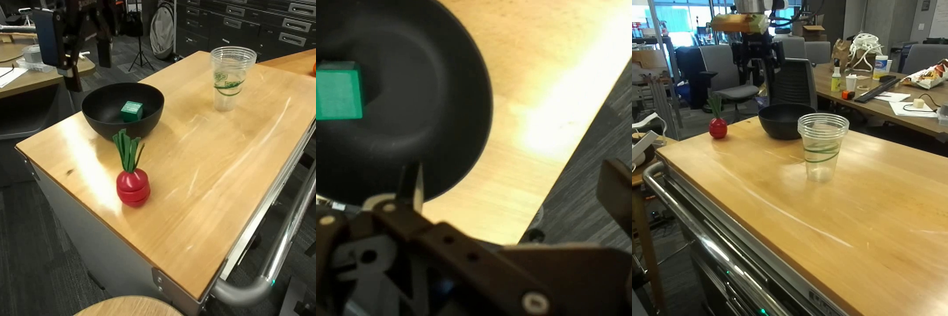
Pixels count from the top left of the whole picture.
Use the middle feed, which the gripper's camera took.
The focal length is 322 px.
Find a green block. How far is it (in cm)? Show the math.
Location: (337, 92)
Endpoints: (331, 61), (336, 119)
Apparent span = sqrt((336 - 331)^2 + (119 - 61)^2) = 58 px
Real span: about 4.5 cm
Depth = focal length * real span / apparent span = 322 * 4.5 / 58 = 25.0 cm
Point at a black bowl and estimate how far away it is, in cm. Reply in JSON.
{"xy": [400, 92], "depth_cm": 28.2}
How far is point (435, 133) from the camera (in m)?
0.29
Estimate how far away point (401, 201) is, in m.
0.12
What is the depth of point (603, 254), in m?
0.09
